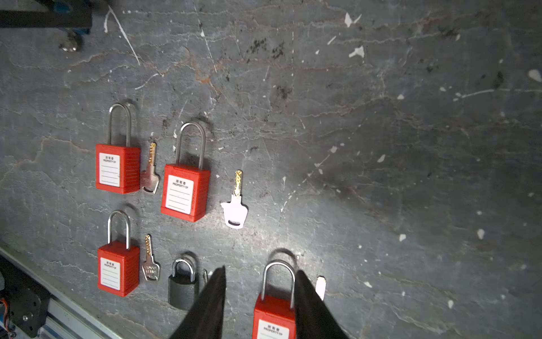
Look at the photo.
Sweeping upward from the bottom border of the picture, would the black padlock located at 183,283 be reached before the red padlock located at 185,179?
Yes.

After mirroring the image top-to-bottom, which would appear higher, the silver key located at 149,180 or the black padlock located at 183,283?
The black padlock.

